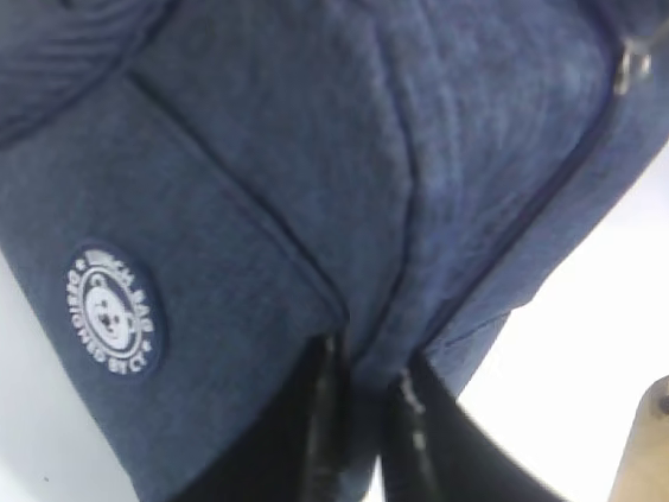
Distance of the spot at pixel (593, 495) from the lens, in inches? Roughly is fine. 10 inches
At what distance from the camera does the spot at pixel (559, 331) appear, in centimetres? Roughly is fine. 28 centimetres
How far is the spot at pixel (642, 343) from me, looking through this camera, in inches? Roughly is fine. 12 inches
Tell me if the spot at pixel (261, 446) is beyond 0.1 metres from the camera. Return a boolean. false
